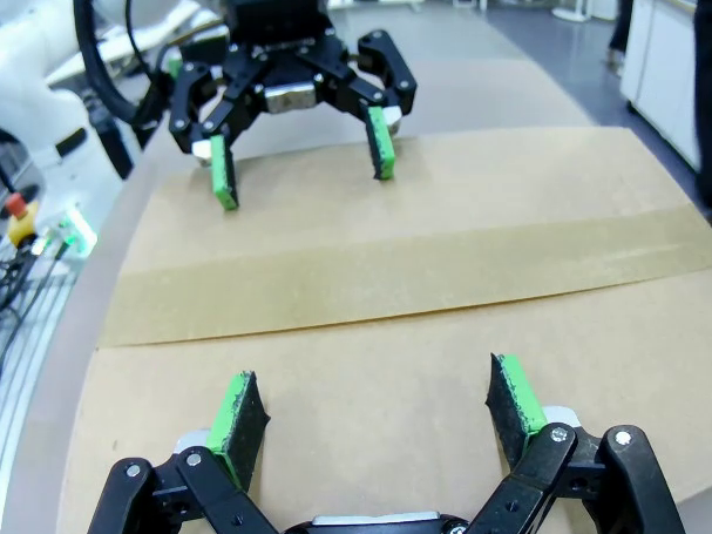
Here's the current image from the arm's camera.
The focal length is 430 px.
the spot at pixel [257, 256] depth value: 221 mm
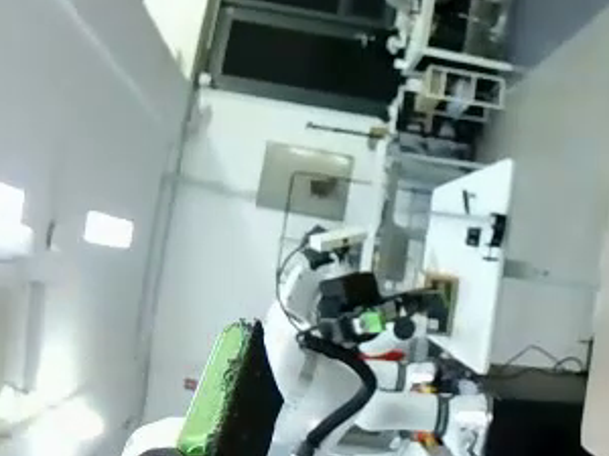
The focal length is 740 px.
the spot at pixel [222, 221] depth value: 5578 mm
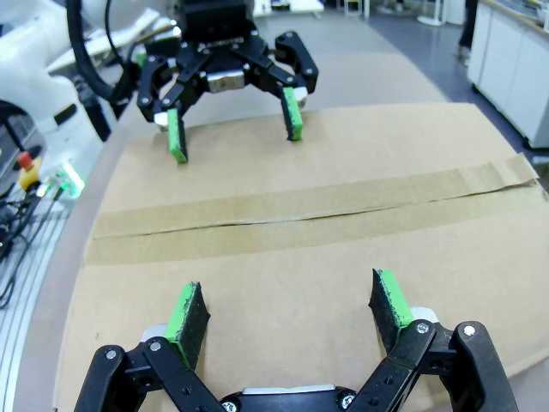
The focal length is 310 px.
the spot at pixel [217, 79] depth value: 277 mm
